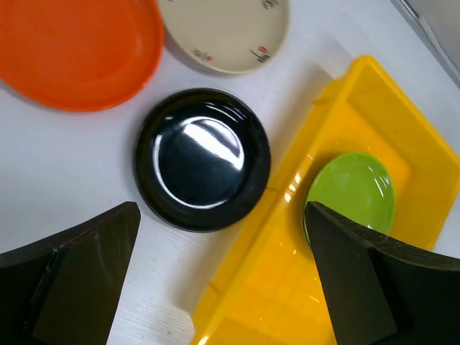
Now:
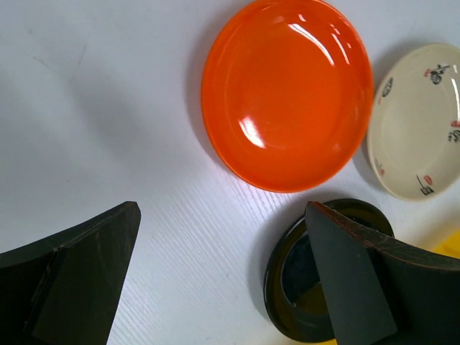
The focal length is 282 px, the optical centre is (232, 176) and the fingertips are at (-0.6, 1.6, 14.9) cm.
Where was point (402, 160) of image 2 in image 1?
[225, 41]
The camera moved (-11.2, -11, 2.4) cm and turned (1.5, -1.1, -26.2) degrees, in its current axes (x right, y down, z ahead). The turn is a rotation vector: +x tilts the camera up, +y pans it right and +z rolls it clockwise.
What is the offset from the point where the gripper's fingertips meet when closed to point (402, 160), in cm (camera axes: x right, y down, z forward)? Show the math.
In image 1: (225, 41)
Lens distortion: small
Corrected for the turn = (225, 41) rotated by (-1.5, 1.1, 26.2) degrees = (288, 61)
Disparity in x = 288 - 402 = -114 px
Pixels from centre = 288 - 232 = 56 px
Depth = (focal length * move right - pixels from centre * move ahead) / disparity = (282 * (-11.2) - 56 * 2.4) / (-114) = (-3158.4 - 134.4) / (-114) = -3292.8 / (-114) = 28.9 cm
Right of the camera ~ 17.6 cm
Down from the camera ~ -1.6 cm
Offset = (right, down, depth) - fingertips = (17.6, -1.6, 28.9) - (-0.6, 1.6, 14.9) = (18.2, -3.2, 14.0) cm
Between the fingers? no
